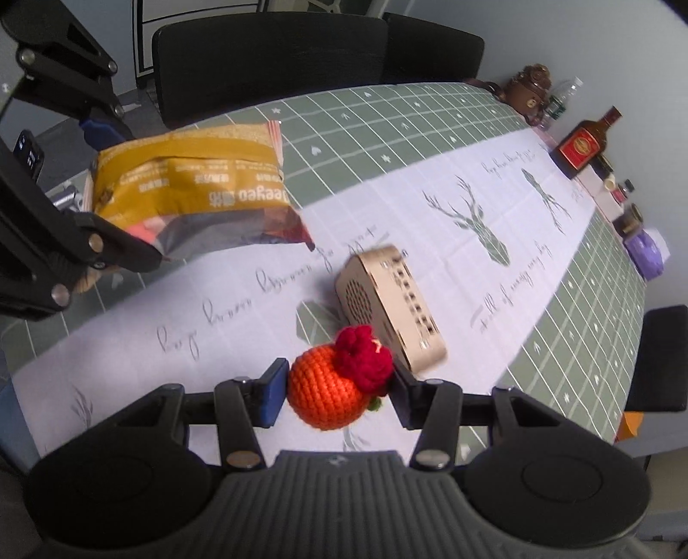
(1) Tell me the distance from the camera to the spot at pixel (x=612, y=233).
Solution: I'd estimate 25 in.
(2) Tell me the distance from the camera to the spot at pixel (x=290, y=104).
Solution: I'd estimate 17 in.
(3) Tell me the distance from the camera to the spot at pixel (x=357, y=435).
Solution: I'd estimate 11 in.
(4) Tell me the distance from the camera to the spot at pixel (x=331, y=390).
Solution: I'd estimate 5 in.
(5) Tell me the distance from the camera to the spot at pixel (x=285, y=388).
Solution: I'd estimate 5 in.
(6) Tell me the distance from the camera to the spot at pixel (x=363, y=353).
Solution: I'd estimate 5 in.
(7) Are the camera and the spot at pixel (x=197, y=533) separated by more than 0.6 in? True or false?
Solution: True.
